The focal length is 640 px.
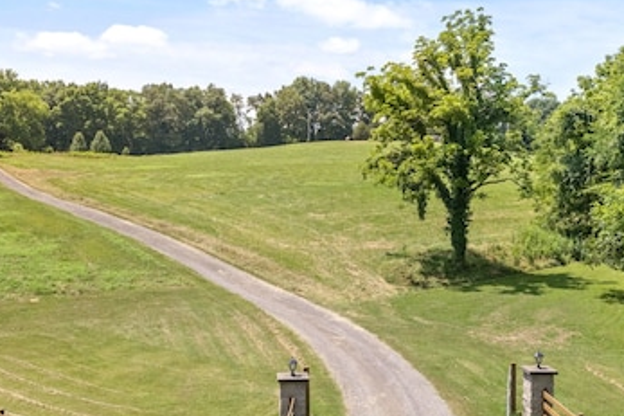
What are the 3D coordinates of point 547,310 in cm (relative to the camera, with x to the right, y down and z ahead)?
(1256, 544, 3269)

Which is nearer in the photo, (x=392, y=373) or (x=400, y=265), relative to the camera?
(x=392, y=373)

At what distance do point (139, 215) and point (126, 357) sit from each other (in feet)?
104

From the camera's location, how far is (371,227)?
53.8 m

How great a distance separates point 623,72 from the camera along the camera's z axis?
3739cm

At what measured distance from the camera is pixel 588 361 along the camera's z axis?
79.0 feet

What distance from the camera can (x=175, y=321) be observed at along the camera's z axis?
102 feet

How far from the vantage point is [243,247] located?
4665 cm

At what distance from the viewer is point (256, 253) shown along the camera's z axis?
45295 millimetres

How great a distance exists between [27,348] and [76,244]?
2043cm

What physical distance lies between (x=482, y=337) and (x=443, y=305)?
21.1 ft

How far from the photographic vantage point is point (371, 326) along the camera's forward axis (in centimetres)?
3038

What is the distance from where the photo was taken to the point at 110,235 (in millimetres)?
48840

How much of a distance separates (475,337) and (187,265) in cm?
2077

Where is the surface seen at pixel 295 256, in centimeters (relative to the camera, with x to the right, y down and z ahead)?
(-102, 340, 4456)

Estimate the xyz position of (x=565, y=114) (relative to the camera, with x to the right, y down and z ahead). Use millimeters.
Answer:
(16825, -6211, 41525)

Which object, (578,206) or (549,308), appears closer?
(549,308)

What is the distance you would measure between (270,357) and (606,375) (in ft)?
42.5

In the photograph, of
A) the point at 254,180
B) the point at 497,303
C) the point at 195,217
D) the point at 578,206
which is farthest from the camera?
the point at 254,180

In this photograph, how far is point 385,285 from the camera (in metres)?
39.9

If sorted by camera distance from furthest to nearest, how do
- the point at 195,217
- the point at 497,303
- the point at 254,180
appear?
the point at 254,180 > the point at 195,217 > the point at 497,303

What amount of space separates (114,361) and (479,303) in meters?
19.6
